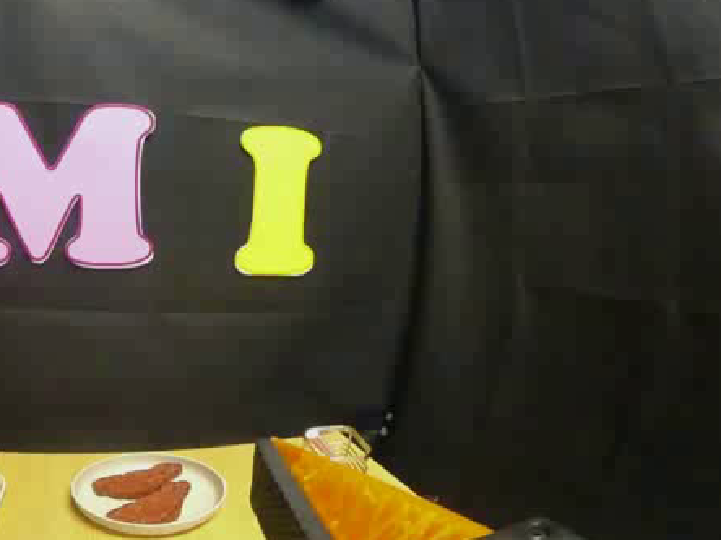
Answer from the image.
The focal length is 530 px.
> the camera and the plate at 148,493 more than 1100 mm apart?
No.
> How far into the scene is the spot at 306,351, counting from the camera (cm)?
The spot at 306,351 sits 99.6 cm from the camera.
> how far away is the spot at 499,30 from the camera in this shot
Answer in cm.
Relative to the camera, the spot at 499,30 sits at a depth of 101.4 cm.
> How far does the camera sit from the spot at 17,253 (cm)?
The range from the camera to the spot at 17,253 is 69.1 cm.
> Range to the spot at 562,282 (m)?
Seen from the camera, the spot at 562,282 lies at a depth of 0.955 m.
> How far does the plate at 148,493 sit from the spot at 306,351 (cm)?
A string stretched from the spot at 306,351 to the plate at 148,493 would measure 46.0 cm.
